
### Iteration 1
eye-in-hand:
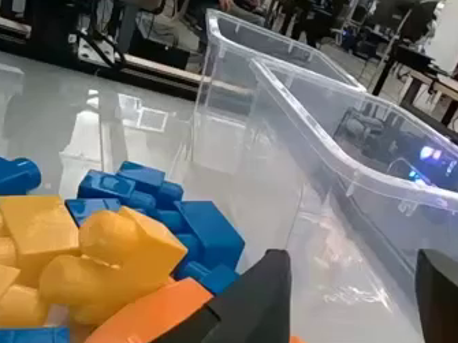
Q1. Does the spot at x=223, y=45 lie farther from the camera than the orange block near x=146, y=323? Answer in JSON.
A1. {"estimate": true}

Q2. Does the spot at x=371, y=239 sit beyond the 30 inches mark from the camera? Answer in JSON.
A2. {"estimate": false}

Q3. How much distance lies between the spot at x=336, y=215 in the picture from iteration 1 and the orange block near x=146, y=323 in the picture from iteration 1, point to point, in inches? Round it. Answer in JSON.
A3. {"estimate_in": 5}

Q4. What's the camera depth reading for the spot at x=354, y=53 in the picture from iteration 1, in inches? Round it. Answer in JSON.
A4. {"estimate_in": 168}


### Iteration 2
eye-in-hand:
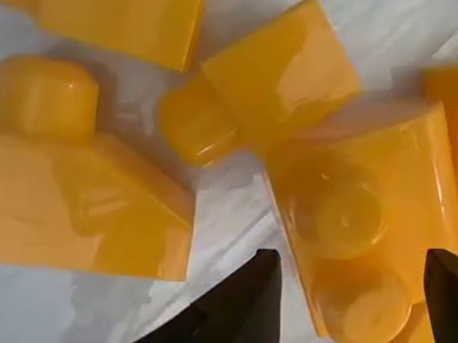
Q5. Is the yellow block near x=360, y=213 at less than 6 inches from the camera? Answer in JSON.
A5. {"estimate": true}

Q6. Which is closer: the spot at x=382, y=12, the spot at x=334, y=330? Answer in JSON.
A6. {"estimate": "spot at x=334, y=330"}


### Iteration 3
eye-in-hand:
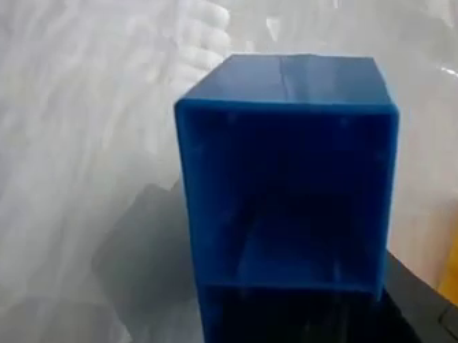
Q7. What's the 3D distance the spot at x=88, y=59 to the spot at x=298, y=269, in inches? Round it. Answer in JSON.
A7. {"estimate_in": 3}

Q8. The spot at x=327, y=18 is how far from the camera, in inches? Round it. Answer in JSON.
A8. {"estimate_in": 7}

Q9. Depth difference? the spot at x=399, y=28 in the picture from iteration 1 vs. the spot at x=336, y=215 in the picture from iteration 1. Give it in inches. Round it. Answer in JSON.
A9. {"estimate_in": 121}

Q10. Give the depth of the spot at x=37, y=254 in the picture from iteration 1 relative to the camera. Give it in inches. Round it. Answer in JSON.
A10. {"estimate_in": 11}


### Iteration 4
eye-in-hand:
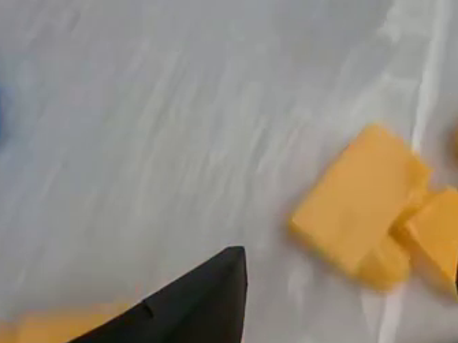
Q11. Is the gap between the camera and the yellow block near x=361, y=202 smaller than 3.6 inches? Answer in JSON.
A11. {"estimate": false}

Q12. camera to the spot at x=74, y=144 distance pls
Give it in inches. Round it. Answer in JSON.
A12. {"estimate_in": 9}

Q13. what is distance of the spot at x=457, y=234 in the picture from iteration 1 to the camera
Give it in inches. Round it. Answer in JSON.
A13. {"estimate_in": 11}

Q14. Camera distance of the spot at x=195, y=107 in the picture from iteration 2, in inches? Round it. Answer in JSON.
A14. {"estimate_in": 5}

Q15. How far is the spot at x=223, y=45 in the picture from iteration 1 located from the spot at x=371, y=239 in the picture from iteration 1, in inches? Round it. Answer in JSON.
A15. {"estimate_in": 12}

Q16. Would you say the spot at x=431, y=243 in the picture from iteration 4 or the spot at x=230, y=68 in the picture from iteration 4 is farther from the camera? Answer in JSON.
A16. {"estimate": "spot at x=230, y=68 in the picture from iteration 4"}

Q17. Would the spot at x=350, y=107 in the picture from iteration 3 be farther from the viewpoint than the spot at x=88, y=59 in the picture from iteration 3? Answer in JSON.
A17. {"estimate": false}

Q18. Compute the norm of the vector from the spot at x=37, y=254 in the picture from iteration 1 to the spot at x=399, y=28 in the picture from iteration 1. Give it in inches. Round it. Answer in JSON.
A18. {"estimate_in": 141}

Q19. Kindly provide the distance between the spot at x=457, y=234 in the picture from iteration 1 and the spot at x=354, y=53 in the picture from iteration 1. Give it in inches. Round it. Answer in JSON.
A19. {"estimate_in": 170}

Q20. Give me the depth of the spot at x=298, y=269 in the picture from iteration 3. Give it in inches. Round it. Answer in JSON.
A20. {"estimate_in": 3}

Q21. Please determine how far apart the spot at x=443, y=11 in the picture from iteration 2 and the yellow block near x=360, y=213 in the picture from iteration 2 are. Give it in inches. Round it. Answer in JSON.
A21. {"estimate_in": 4}

